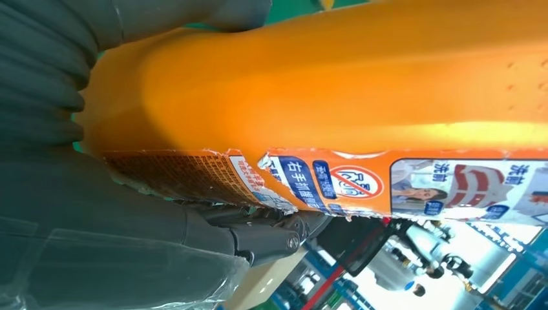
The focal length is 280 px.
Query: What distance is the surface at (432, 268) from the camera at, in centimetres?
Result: approx. 268.9 centimetres
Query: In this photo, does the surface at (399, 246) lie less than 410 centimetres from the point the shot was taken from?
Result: yes
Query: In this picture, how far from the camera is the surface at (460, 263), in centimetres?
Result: approx. 261.7 centimetres
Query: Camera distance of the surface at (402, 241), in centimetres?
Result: approx. 275.6 centimetres
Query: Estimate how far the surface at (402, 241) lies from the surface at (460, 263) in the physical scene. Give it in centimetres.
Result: approx. 54.1 centimetres
